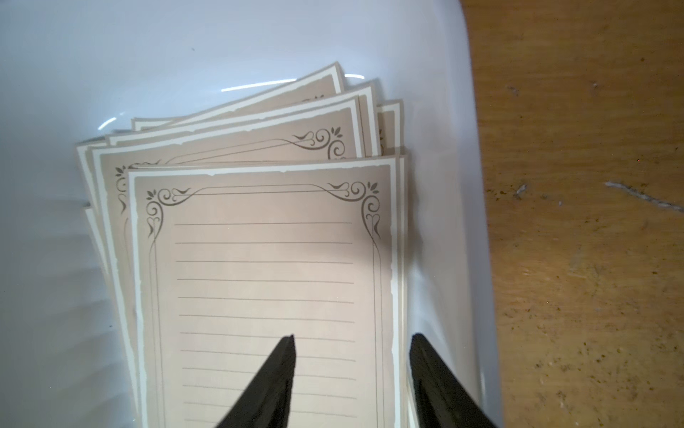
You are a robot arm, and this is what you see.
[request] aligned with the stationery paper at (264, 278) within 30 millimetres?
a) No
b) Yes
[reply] a
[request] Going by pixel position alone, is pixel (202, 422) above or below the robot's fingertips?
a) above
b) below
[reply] b
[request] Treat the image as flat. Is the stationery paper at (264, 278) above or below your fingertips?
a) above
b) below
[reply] a
